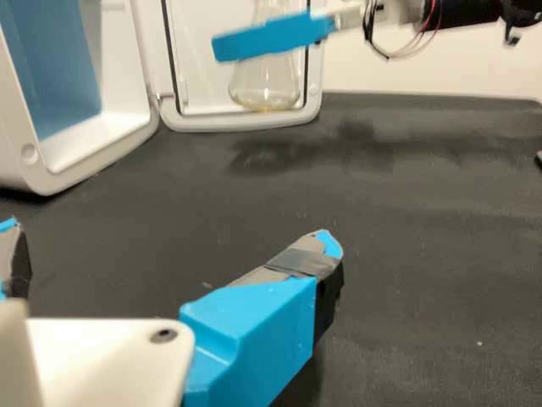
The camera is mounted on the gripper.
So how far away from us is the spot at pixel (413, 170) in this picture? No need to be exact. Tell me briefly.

Close to 47 cm.

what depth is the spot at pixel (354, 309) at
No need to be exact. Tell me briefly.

Estimated at 27 cm.

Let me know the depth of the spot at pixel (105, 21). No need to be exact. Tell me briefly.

Somewhere near 53 cm.

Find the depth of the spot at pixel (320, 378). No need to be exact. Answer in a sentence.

It's 23 cm away.

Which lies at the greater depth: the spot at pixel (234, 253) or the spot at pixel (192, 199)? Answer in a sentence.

The farther one is the spot at pixel (192, 199).

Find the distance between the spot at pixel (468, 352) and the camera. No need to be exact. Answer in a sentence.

I'd estimate 24 cm.

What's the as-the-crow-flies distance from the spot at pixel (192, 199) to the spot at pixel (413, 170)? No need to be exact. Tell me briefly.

roughly 27 cm

